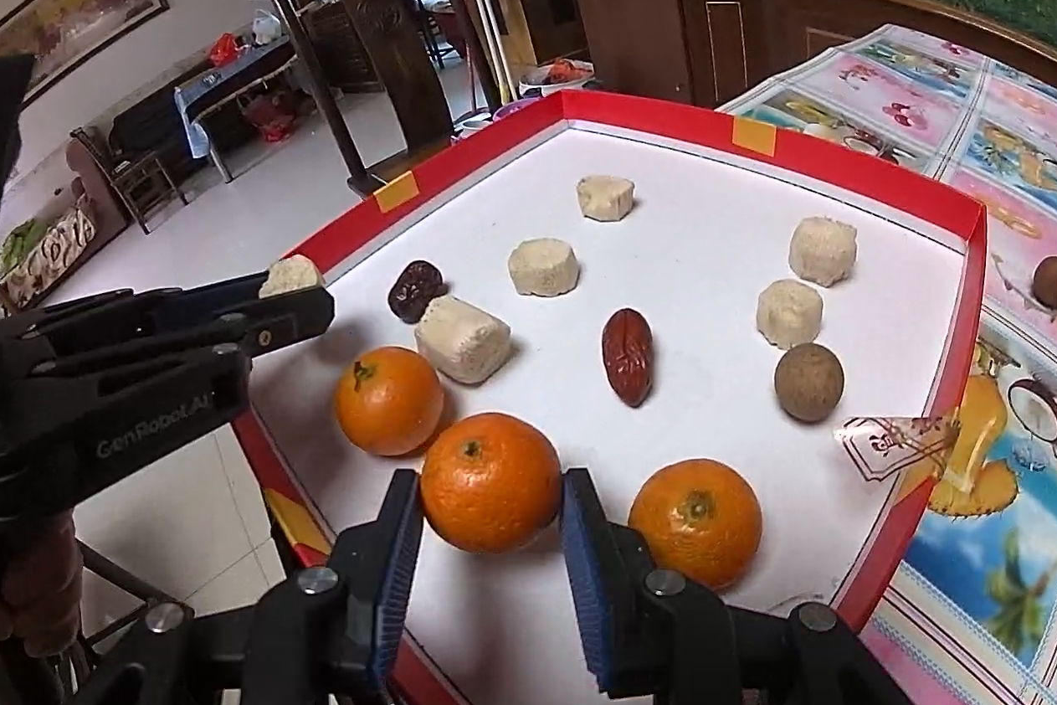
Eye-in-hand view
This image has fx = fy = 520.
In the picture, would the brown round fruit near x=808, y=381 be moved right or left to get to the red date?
Left.
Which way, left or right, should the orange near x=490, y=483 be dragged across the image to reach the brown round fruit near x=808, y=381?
Right.
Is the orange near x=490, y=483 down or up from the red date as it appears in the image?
Down.
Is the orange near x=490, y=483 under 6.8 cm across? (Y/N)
Y.
